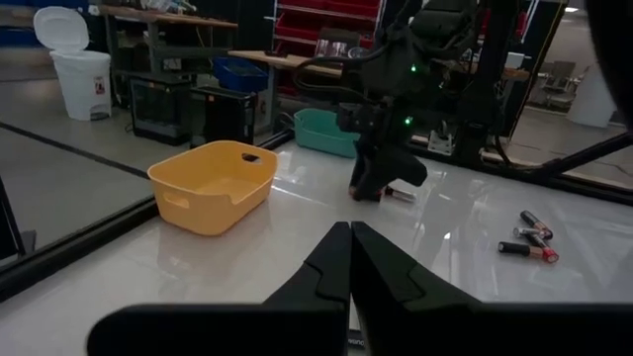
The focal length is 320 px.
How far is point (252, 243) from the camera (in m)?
0.351
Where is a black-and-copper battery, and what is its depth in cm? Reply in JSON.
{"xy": [532, 222], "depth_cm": 46.8}
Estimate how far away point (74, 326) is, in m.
0.232
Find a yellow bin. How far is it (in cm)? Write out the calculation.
Position in the image: (210, 184)
Edges: (159, 209), (276, 165)
Apparent span = sqrt((276 - 159)^2 + (209 - 165)^2) = 125 px
True span: about 15.8 cm
Distance = focal length * true span / apparent span = 320 * 15.8 / 125 = 40.4 cm
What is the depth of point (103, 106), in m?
3.087
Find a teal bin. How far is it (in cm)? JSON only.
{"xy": [319, 136], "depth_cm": 62.7}
